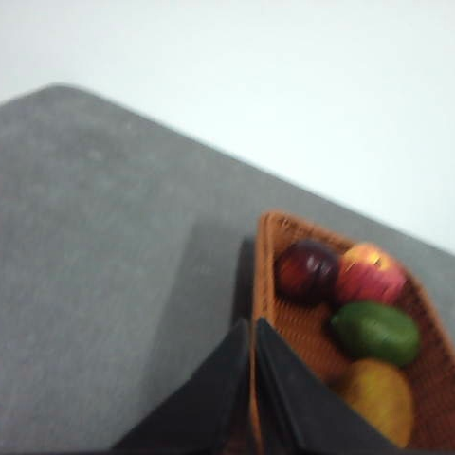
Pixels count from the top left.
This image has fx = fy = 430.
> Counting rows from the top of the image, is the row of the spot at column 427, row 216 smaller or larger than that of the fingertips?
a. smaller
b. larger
a
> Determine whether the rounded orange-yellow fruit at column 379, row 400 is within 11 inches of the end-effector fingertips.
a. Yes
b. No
a
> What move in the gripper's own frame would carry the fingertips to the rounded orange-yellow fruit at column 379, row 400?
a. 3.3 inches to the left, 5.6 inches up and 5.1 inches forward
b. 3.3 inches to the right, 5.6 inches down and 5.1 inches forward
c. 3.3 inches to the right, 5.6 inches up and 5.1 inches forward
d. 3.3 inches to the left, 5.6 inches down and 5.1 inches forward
b
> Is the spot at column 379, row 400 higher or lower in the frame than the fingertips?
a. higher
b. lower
b
